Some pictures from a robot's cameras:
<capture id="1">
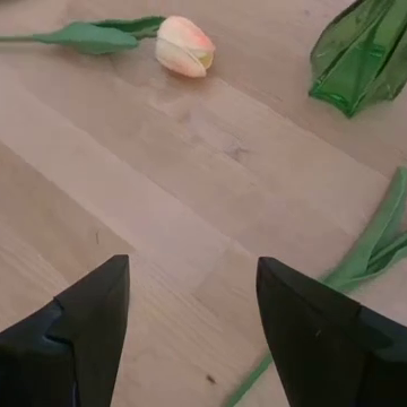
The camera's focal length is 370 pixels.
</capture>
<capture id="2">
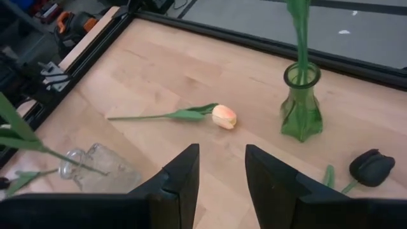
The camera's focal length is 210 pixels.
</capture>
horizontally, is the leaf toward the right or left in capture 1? left
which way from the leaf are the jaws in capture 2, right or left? left
